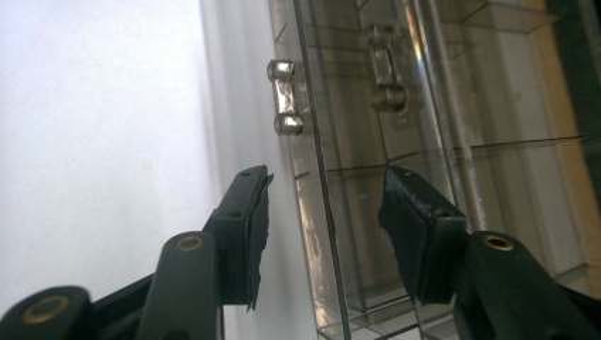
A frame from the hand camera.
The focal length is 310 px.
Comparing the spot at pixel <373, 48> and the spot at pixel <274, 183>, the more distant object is the spot at pixel <274, 183>.
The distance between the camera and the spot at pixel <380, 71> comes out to 12.5 centimetres.
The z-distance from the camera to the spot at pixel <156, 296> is 5.3 centimetres.
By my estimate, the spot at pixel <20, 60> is 14.6 centimetres from the camera.
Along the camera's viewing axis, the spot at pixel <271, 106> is 19.5 centimetres out.
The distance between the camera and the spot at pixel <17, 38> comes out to 14.7 centimetres.
